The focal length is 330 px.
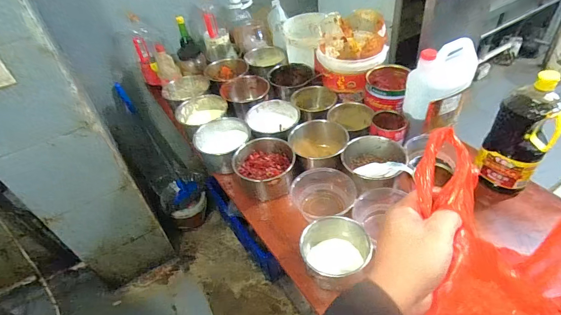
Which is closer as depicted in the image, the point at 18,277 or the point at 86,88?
the point at 86,88

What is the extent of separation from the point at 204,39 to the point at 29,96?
0.740 meters

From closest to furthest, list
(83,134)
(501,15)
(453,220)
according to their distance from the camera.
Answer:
1. (453,220)
2. (83,134)
3. (501,15)

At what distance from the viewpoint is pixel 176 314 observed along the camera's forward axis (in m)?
1.602

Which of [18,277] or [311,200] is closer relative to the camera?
[311,200]

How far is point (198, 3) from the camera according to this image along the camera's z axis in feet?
4.885

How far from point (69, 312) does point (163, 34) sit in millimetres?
1378

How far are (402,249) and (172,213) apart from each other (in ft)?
5.617

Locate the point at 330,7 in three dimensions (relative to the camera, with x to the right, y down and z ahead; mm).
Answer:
(238, -702, 1580)

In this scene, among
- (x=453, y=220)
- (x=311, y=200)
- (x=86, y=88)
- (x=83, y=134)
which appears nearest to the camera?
(x=453, y=220)

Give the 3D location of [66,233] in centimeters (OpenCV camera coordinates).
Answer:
(-86.6, 31.3, 138.6)

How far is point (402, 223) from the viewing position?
0.283 meters

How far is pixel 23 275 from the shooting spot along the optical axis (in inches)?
72.22

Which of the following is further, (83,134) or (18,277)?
(18,277)

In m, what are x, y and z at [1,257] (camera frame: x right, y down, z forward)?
(-1.379, 0.497, 1.700)

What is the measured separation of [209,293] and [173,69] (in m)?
1.064

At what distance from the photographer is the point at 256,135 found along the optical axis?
107.6 cm

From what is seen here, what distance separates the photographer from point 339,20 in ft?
3.926

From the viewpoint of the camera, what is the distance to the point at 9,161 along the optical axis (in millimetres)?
1117

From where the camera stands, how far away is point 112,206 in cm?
145.3

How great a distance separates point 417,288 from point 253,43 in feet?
4.744

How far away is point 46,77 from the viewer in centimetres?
105.0

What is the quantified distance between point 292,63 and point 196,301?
3.995 feet
